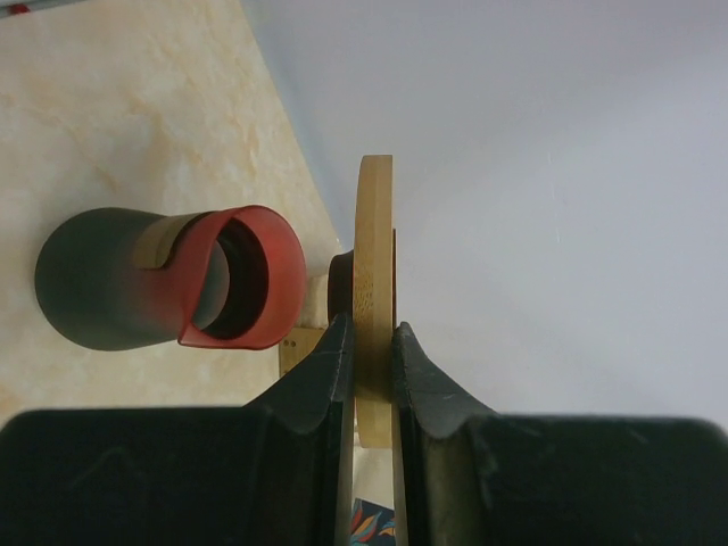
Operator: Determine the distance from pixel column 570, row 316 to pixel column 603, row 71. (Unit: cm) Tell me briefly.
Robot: roughly 25.6 cm
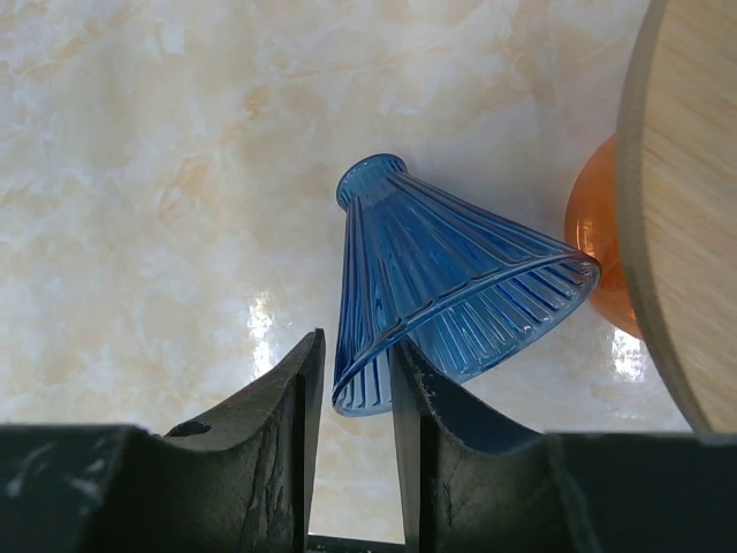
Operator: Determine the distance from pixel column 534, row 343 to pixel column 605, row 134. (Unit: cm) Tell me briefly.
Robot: roughly 8.7 cm
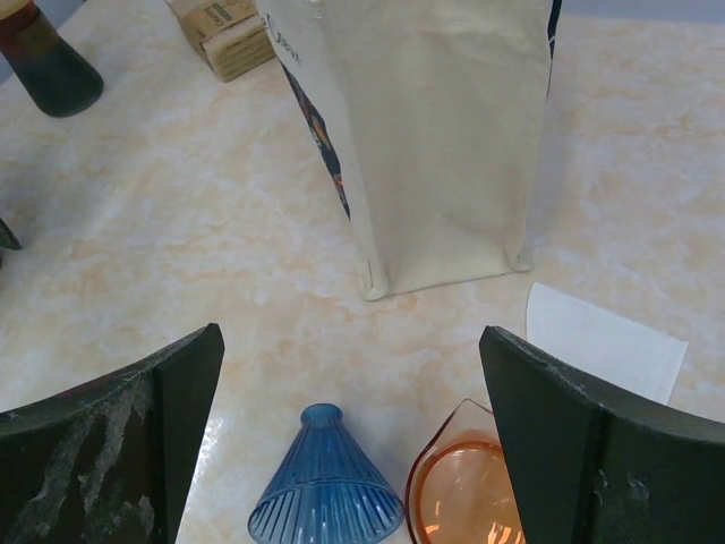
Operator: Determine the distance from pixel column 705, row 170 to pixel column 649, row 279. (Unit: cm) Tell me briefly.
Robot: roughly 13.4 cm
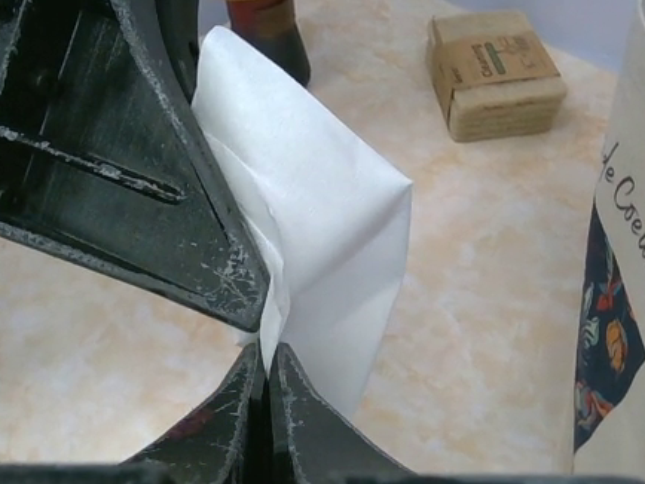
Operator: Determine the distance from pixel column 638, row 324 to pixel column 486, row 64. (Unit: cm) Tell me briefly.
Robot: roughly 36.2 cm
